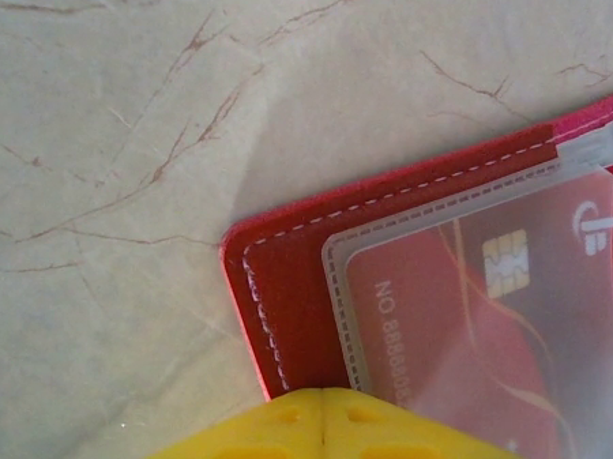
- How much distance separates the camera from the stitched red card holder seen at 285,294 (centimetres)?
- Roughly 8.3cm
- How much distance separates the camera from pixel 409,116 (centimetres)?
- Roughly 8.4cm
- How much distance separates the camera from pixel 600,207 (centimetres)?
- Roughly 9.6cm
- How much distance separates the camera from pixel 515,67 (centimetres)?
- Roughly 8.8cm
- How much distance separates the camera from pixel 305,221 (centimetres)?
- Roughly 8.2cm
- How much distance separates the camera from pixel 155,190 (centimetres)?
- Roughly 7.5cm
